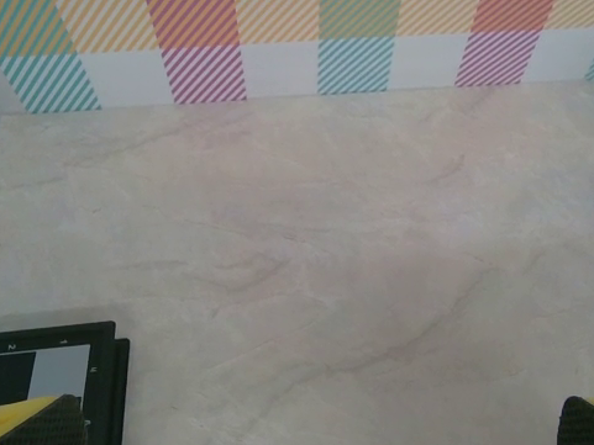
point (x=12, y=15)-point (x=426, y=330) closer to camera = point (x=426, y=330)
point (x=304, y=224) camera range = 49.7 centimetres
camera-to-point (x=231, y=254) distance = 47.8 centimetres
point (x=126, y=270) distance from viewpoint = 47.0 centimetres
